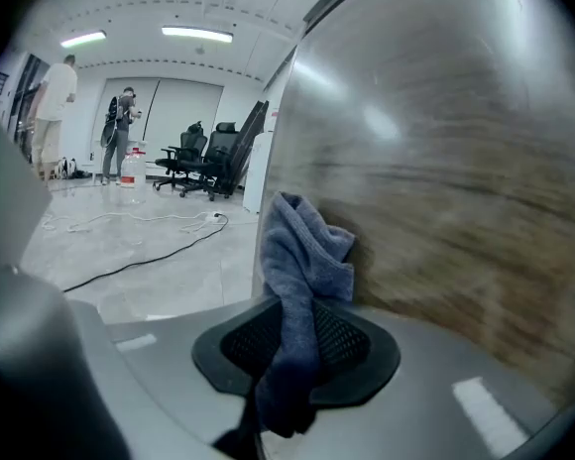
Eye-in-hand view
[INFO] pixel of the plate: no plate visible
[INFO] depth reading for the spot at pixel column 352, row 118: 8 cm
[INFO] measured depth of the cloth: 10 cm
